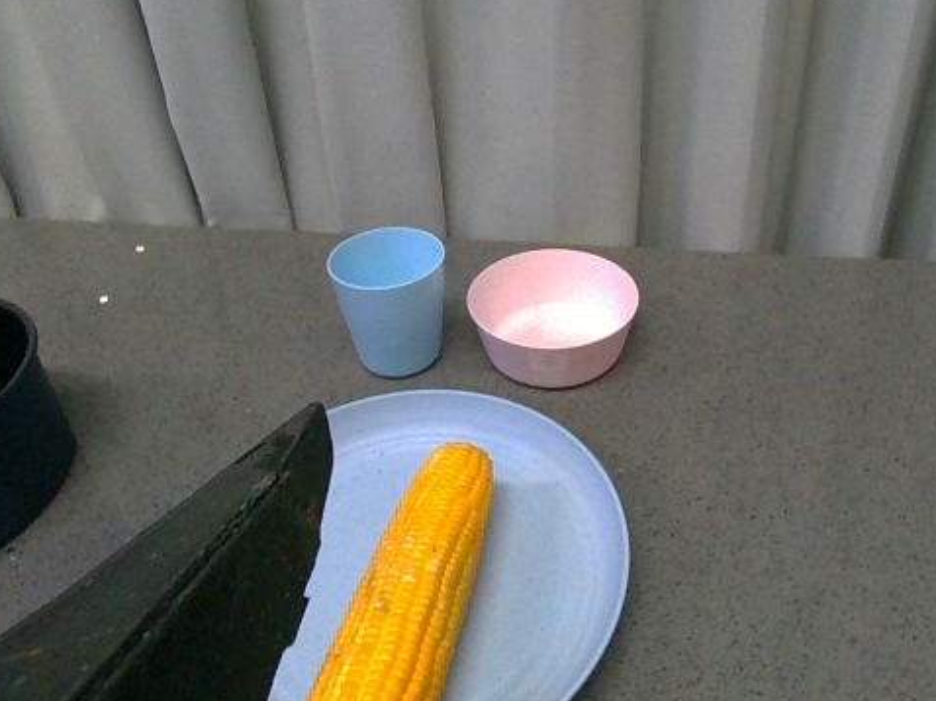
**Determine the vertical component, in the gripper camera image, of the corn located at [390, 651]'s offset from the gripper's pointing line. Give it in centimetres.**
22.7 cm down

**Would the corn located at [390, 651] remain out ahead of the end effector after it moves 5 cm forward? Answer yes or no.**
yes

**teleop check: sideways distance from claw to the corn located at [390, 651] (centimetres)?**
8.2 cm to the left

